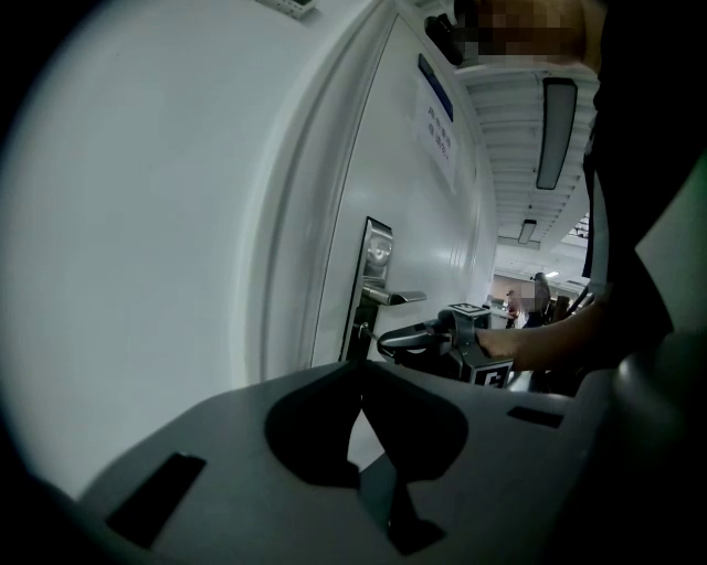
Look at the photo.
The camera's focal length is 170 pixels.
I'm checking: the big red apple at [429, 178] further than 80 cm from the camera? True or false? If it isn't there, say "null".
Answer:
null
In terms of distance from the camera, by what margin does the spot at pixel [462, 237] exceed the spot at pixel [257, 202] (cm)? A rough figure will do.
Answer:
57 cm
Estimate how far the spot at pixel [413, 166] lies from the door at [415, 237] in the physical scene. I need it in cm. A rough figure will do. If it isn't there, say "null".
Answer:
18 cm
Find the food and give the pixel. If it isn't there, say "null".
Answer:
null
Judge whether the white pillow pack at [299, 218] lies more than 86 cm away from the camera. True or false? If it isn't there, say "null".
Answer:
null
